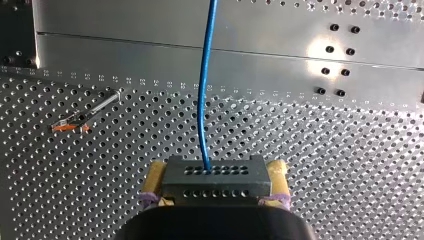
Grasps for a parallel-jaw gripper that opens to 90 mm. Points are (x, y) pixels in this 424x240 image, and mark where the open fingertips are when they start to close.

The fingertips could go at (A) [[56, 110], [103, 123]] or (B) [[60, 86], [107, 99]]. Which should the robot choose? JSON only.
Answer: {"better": "A", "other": "misses"}

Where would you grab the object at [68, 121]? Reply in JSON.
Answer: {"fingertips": [[51, 113], [106, 125]]}

